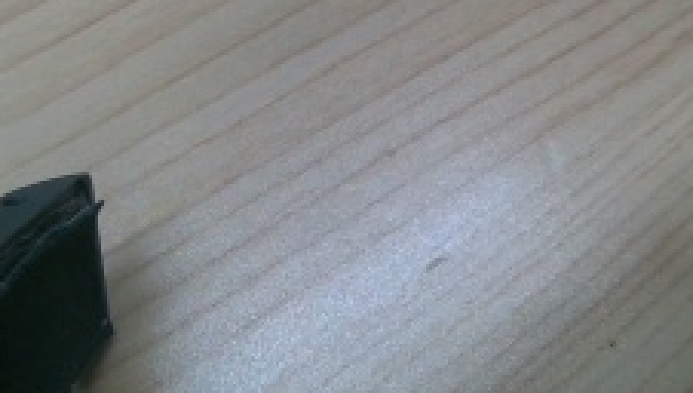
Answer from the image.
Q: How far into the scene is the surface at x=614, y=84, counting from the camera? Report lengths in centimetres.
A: 11.7 centimetres
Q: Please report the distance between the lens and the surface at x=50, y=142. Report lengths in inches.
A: 4.4 inches
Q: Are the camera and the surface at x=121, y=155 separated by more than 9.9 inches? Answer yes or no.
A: no
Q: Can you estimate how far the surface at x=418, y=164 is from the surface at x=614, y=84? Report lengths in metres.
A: 0.039 metres
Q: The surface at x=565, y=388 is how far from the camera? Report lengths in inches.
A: 3.8 inches
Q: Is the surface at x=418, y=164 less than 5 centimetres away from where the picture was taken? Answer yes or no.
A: no
